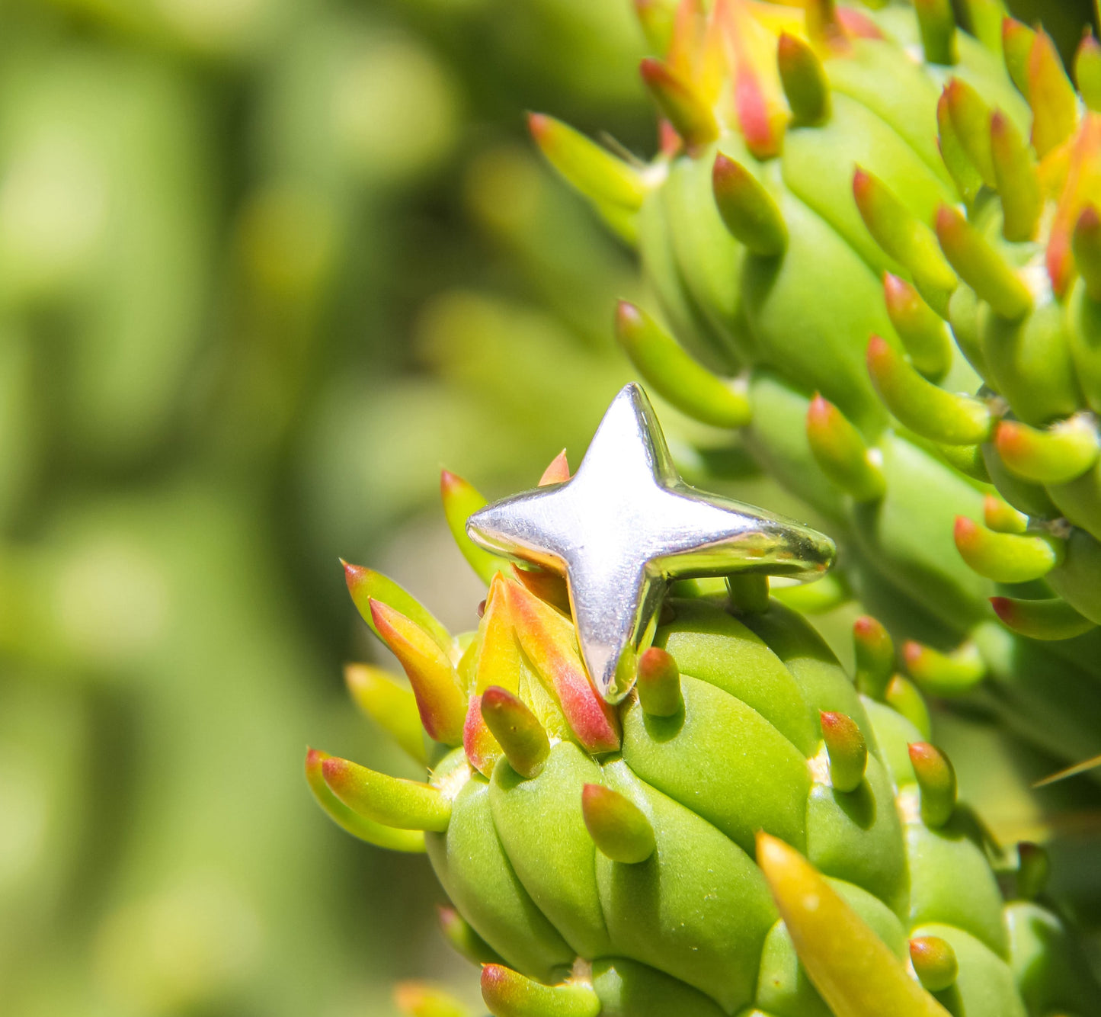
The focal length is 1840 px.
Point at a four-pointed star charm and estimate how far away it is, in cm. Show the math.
Pixel: (635, 536)
Edges: (467, 529), (830, 542)
Apparent size = sqrt((830 - 467)**2 + (542 - 529)**2) = 363 px
Real size ~ 1.9 cm
Distance from the camera = focal length * real size / apparent size = 1840 * 1.9 / 363 = 9.6 cm
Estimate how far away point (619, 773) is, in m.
0.09
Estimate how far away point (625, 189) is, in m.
0.12
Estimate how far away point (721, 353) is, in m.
0.12
